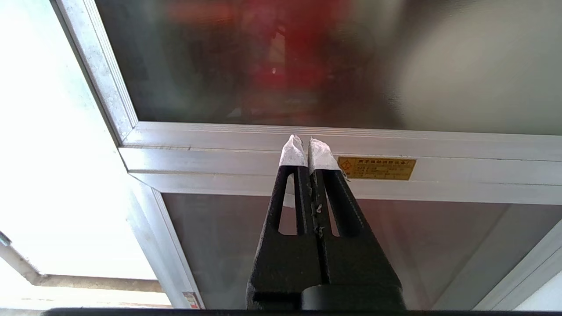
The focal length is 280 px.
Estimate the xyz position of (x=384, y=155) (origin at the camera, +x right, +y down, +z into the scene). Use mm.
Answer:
(119, -5, 326)

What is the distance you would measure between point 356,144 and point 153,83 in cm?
23.7

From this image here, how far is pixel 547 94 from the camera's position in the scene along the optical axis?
291 millimetres

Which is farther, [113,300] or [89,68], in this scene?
[113,300]

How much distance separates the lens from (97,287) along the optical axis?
3.136ft

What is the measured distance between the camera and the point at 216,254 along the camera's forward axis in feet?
1.515

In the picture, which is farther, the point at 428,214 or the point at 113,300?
the point at 113,300

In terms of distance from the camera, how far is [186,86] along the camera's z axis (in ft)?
1.004

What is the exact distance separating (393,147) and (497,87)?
0.120 meters

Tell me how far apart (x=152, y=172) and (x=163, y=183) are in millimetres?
21

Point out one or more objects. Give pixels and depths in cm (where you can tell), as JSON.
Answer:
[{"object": "glass", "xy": [281, 65]}, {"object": "gold nameplate", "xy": [376, 168], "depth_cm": 33.6}]

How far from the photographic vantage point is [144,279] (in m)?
0.973

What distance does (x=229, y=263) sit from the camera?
1.574 feet

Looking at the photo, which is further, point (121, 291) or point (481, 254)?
point (121, 291)

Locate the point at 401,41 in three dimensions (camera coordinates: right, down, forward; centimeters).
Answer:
(11.4, -11.3, 26.7)

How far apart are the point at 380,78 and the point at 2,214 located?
101.5 cm

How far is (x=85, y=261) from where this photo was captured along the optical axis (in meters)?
0.915

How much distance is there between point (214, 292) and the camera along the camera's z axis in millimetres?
554
